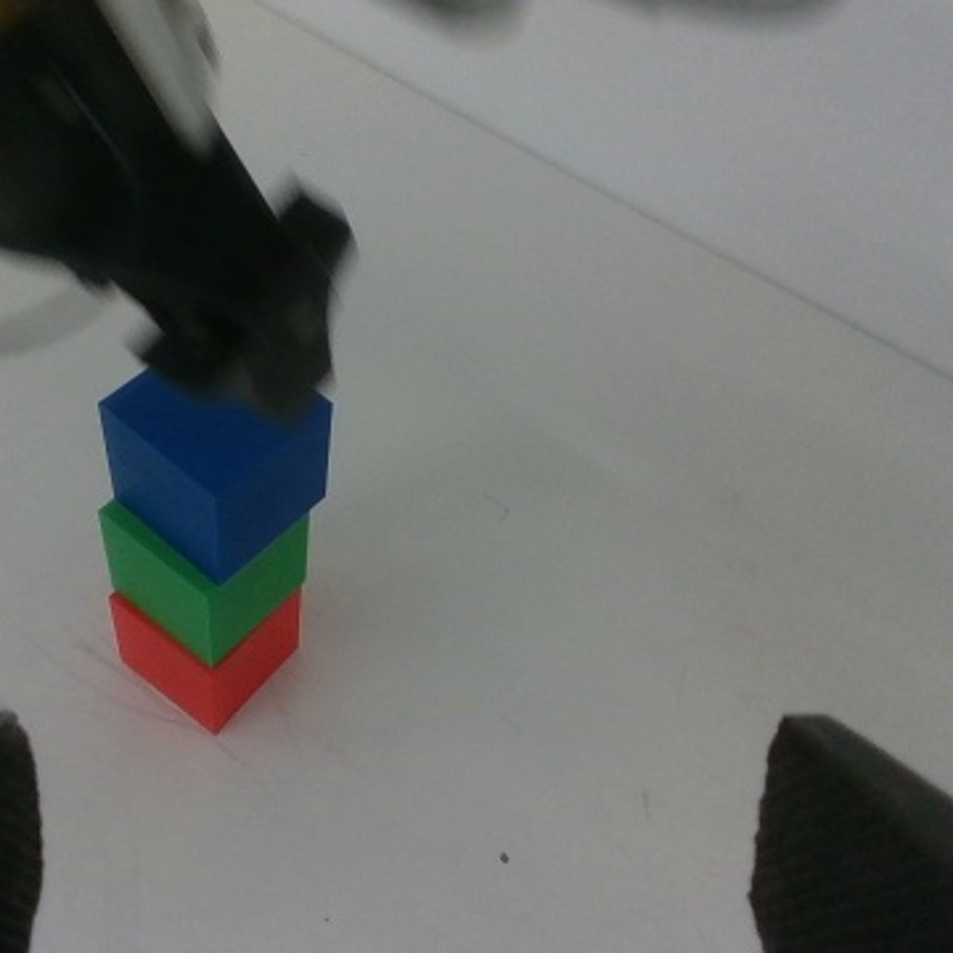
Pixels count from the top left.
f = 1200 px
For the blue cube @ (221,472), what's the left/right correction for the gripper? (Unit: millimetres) Left 42 millimetres
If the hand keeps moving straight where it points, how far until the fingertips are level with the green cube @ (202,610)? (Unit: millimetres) Around 247 millimetres
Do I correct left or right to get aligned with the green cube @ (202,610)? Left
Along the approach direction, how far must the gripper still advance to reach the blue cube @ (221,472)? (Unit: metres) Around 0.221 metres
